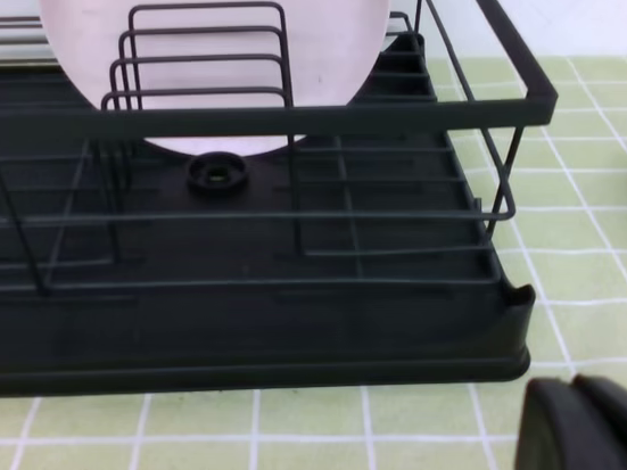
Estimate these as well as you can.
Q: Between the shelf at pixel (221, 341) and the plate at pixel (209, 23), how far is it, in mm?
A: Approximately 186 mm.
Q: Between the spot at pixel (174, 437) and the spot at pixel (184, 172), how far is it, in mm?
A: Approximately 184 mm.
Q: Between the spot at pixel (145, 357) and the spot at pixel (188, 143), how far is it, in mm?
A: Approximately 164 mm.
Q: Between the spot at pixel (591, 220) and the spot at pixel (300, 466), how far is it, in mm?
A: Approximately 240 mm.
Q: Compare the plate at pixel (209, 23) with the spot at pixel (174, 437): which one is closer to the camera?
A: The spot at pixel (174, 437) sits closer.
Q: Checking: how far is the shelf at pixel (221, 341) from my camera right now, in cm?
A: That's 32.9 cm.
